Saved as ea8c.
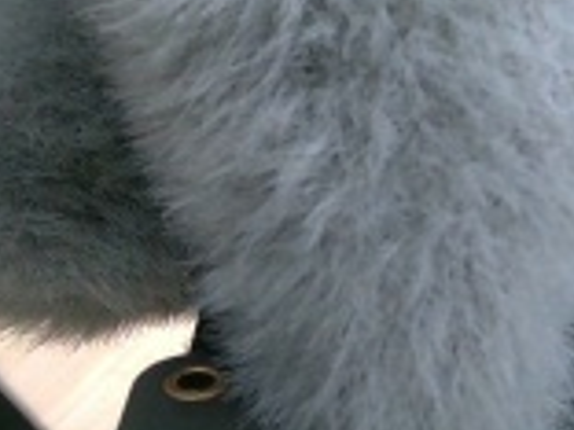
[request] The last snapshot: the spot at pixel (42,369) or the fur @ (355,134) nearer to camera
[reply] fur @ (355,134)
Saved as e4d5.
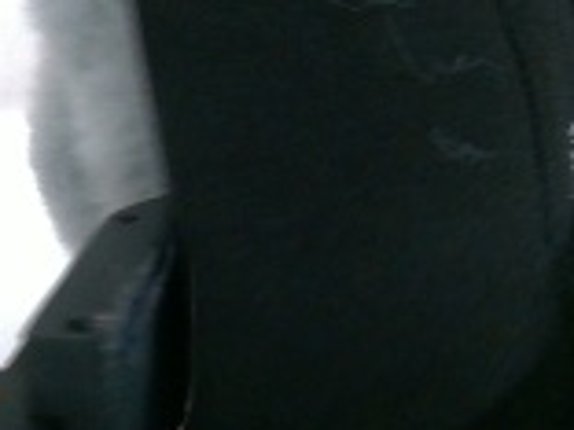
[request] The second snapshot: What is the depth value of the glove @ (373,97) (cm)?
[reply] 12.1
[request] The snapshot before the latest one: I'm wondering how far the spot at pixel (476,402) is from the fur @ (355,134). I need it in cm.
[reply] 2.5
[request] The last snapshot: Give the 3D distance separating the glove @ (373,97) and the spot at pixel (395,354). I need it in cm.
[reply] 4.0
